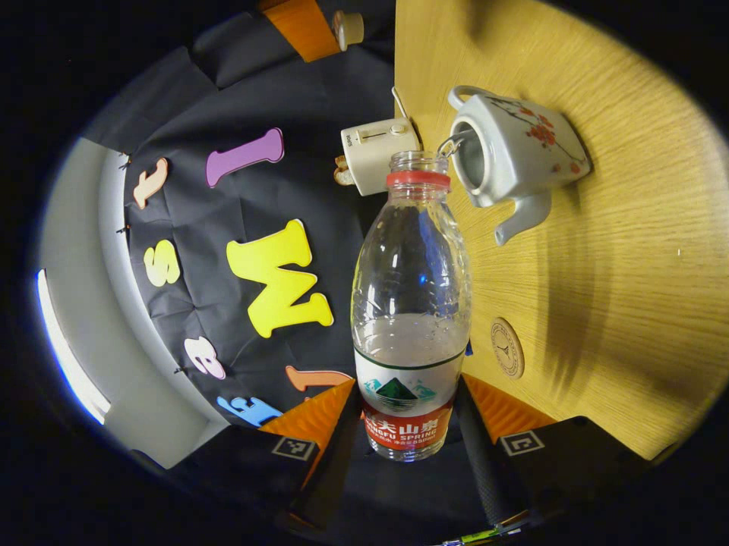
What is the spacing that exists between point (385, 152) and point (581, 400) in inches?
18.19

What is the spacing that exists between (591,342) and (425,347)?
12.9cm

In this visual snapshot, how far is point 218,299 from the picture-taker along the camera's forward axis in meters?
0.731

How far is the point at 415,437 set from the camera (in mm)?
101

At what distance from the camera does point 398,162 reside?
3.91 inches

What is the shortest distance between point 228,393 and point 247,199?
93.4cm

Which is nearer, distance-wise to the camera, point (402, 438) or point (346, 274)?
point (402, 438)

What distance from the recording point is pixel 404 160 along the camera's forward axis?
0.097 metres

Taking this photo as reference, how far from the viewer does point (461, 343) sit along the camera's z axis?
9.7 cm

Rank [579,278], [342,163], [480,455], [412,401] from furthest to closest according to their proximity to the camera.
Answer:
[342,163], [579,278], [412,401], [480,455]

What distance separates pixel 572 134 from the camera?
0.218 ft

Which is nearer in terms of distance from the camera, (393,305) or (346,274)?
(393,305)

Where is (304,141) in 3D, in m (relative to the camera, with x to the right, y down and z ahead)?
(-0.192, -0.427, 0.595)

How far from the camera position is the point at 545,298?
0.162 meters

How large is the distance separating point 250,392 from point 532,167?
1.124 metres

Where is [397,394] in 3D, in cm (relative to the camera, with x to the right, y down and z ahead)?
(1.2, 6.1, 9.5)

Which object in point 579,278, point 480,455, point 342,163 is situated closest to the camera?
point 480,455

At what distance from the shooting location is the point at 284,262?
2.115 ft

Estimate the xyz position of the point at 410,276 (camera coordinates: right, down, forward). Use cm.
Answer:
(1.8, 0.1, 9.2)

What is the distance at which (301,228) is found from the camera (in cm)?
62.2

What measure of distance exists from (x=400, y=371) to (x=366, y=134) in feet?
1.424

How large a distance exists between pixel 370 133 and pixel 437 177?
369 mm
